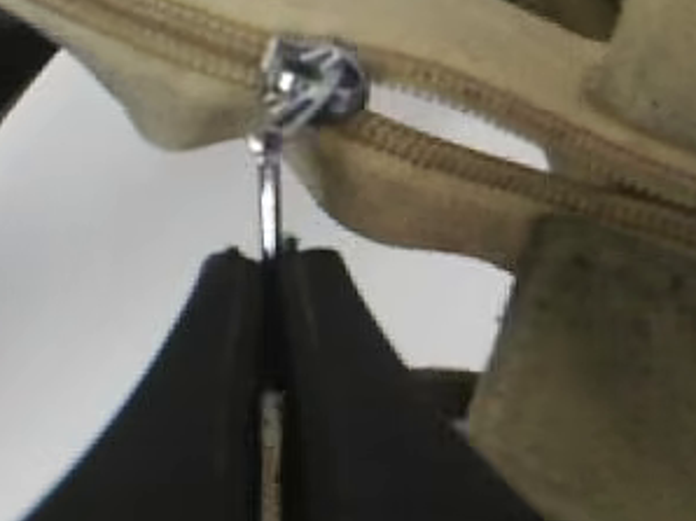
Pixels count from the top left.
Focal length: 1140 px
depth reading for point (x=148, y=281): 446 mm
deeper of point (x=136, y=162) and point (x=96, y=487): point (x=136, y=162)
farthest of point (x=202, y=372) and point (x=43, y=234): point (x=43, y=234)
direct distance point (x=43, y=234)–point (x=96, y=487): 406 mm
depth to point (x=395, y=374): 95 mm
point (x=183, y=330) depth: 101 mm
